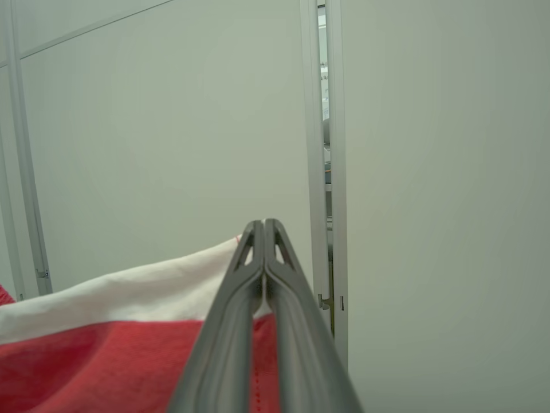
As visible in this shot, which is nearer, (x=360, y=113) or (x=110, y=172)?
(x=360, y=113)

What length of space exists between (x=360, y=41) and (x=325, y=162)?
25.0 cm

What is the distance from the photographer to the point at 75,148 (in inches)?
31.86

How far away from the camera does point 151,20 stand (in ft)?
2.21

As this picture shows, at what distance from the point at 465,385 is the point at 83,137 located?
3.720 ft

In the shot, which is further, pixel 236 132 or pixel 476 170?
pixel 236 132

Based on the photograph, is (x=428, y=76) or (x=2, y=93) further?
(x=2, y=93)

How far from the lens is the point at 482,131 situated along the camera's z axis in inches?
20.84

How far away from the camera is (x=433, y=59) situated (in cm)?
53.9

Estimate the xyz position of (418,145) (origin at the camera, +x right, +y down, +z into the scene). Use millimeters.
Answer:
(281, -119, 569)

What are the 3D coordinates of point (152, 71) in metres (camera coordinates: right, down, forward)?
(-0.310, -0.343, 0.693)

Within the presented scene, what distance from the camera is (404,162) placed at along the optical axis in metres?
0.58

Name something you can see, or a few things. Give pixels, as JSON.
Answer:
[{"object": "garment", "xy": [89, 345]}]

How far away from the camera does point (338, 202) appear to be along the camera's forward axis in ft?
2.08

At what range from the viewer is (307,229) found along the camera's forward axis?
0.66 metres

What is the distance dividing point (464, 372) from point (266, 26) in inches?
32.66

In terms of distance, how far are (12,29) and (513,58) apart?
52.28 inches

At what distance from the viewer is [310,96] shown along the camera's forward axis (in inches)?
23.60
